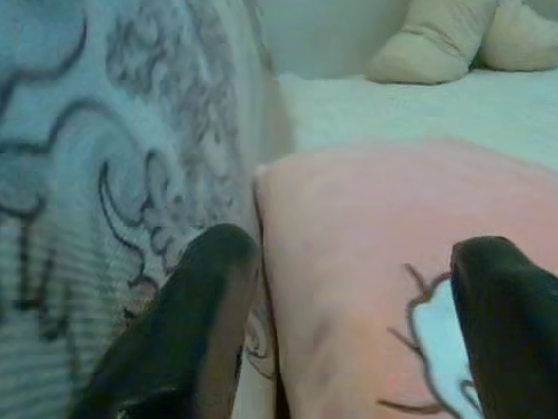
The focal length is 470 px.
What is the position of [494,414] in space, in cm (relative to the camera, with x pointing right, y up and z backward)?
(3.8, -3.6, -7.9)

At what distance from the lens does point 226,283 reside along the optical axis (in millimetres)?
83

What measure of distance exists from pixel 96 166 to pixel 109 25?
0.139ft

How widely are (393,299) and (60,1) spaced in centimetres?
16.0

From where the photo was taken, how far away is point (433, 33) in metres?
1.029

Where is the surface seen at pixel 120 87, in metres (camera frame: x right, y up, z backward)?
(-0.038, 0.030, -0.116)

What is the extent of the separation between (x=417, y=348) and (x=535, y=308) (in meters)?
0.118

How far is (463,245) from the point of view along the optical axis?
100 mm

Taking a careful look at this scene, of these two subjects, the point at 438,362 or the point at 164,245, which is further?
the point at 438,362

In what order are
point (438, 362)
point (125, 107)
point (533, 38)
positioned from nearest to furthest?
point (125, 107)
point (438, 362)
point (533, 38)

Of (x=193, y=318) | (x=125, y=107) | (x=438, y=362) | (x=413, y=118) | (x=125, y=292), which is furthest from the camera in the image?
(x=413, y=118)

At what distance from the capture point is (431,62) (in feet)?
3.288

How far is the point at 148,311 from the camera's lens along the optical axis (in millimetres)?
79

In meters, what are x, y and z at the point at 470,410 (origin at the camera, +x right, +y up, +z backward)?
(0.066, -0.069, -0.155)

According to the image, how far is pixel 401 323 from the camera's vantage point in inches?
7.38

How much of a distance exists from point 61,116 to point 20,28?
16 millimetres

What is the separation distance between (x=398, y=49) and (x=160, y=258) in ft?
3.372

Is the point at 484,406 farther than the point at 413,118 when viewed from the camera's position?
No

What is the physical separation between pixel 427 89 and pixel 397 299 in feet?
2.767

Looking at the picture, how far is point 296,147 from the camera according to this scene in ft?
2.385

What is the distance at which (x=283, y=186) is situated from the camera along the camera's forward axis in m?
0.327

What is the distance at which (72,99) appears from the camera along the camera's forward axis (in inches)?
3.70

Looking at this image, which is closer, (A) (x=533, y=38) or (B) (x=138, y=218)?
(B) (x=138, y=218)
